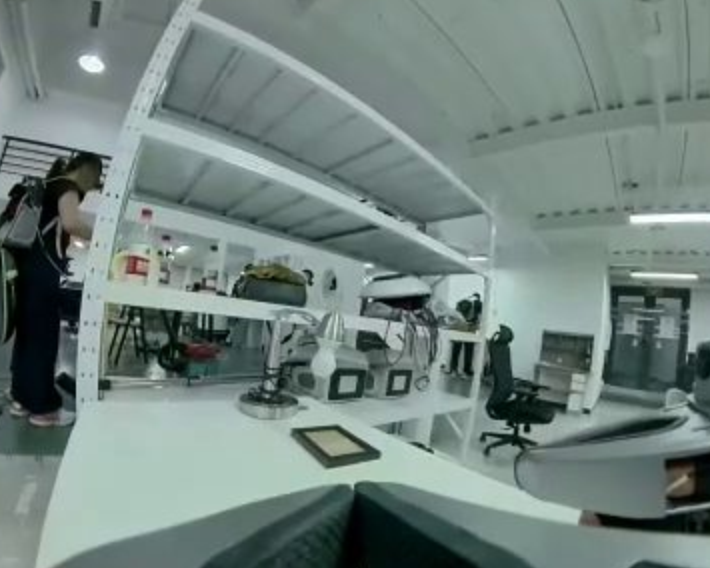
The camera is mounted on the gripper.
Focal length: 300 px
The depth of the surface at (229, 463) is 0.4 meters.
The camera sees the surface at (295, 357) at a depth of 1.3 meters.
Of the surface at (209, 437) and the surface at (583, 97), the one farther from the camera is the surface at (583, 97).
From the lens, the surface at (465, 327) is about 1.7 meters away.
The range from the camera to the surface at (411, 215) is 2.2 meters.
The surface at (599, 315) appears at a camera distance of 4.1 meters.
